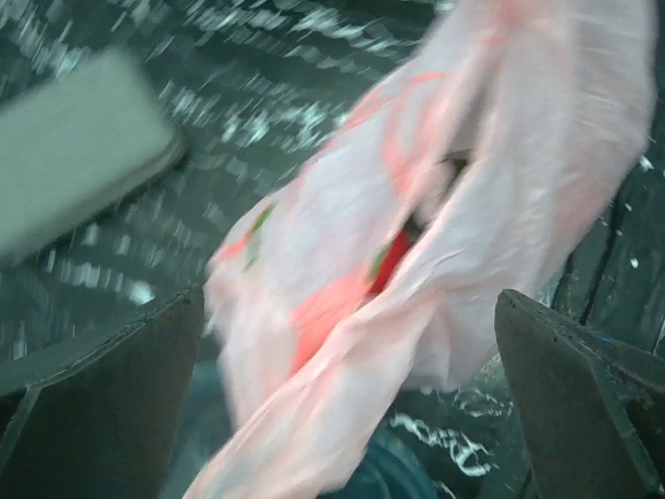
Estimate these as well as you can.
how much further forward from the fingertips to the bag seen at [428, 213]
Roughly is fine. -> 10 cm.
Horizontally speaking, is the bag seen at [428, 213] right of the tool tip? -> Yes.
